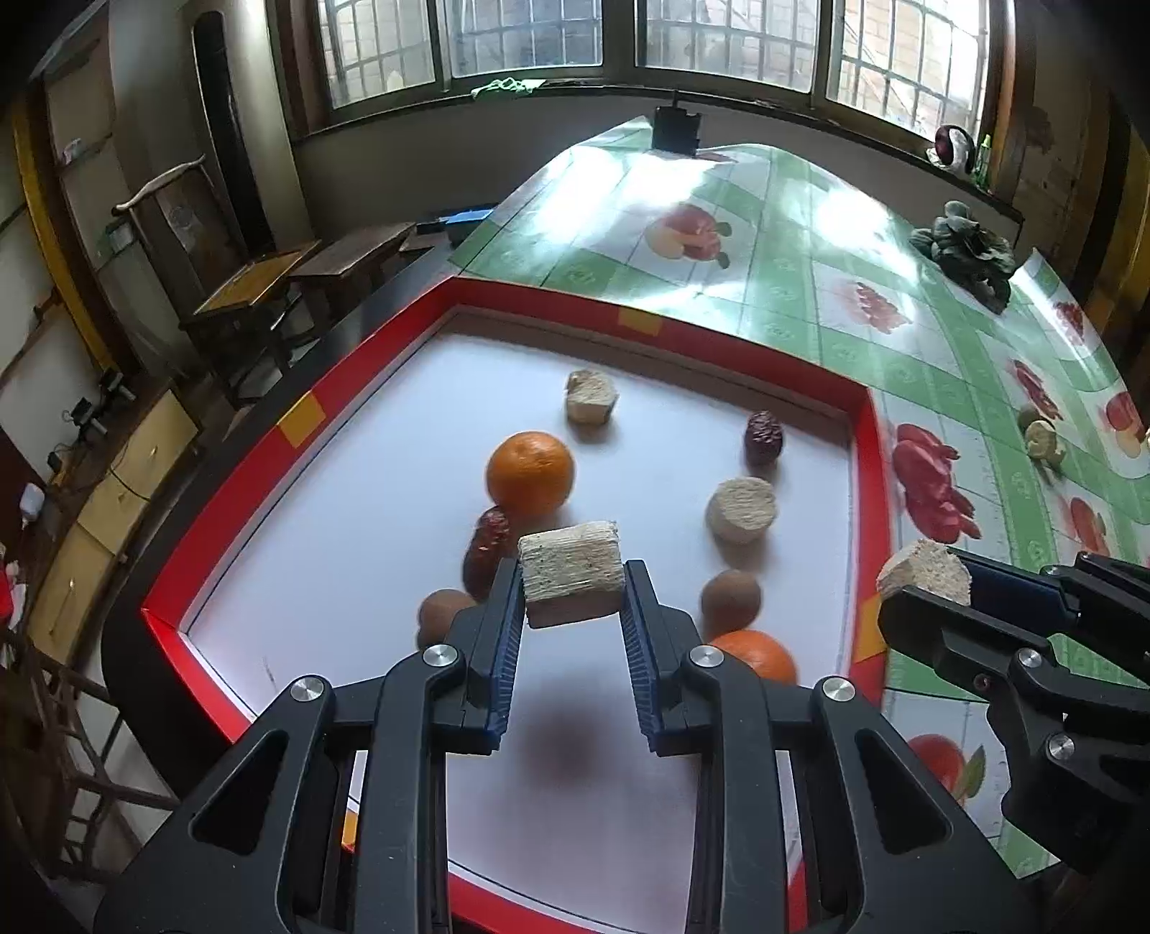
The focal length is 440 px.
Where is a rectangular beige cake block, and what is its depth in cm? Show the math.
Location: (572, 568)
Edges: (523, 581), (622, 567)
Span in pixels = √((622 - 523)² + (581 - 567)²) = 100 px
Physical span ≈ 2.5 cm
Distance = focal length · physical span / span in pixels = 440 · 2.5 / 100 = 11.0 cm
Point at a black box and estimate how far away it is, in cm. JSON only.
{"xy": [676, 130], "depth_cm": 41.2}
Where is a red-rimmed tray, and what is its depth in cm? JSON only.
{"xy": [576, 302], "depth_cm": 24.5}
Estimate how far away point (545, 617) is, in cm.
11.1
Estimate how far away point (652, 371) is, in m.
0.239
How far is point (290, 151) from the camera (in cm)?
116.1
